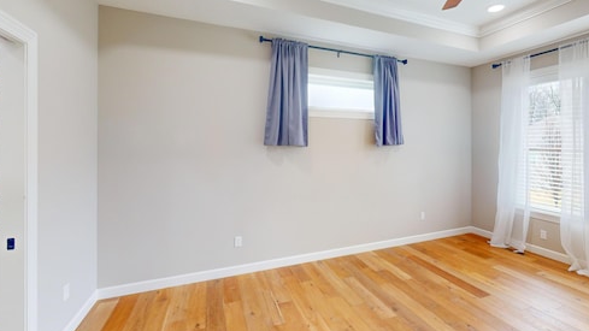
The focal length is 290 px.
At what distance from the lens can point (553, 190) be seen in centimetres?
312

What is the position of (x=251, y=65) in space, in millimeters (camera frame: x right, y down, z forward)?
(-427, -1058, 3137)

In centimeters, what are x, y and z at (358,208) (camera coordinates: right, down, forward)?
(85, 57, 363)

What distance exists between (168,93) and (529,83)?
422cm

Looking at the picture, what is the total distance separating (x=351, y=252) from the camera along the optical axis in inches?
141

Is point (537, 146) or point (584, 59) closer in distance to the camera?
point (584, 59)

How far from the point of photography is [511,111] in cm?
346

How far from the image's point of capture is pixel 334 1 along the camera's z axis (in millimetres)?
2826

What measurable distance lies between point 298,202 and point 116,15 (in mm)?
2473

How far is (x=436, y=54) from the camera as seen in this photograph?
143 inches

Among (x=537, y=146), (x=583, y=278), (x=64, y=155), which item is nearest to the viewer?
(x=64, y=155)

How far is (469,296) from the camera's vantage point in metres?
2.43

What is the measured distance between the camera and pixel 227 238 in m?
3.12

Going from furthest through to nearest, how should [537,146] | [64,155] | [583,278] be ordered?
[537,146] > [583,278] > [64,155]

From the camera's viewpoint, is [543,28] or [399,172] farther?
[399,172]

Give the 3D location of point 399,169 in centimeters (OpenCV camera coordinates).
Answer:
(148, 5, 382)

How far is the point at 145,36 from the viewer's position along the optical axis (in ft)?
9.38

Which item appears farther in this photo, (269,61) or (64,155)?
(269,61)

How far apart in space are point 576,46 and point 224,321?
4.45 meters

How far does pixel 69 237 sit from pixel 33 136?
828 millimetres

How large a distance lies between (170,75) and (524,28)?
3.82m

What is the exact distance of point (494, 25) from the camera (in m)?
3.22

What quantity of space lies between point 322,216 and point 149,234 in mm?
1787
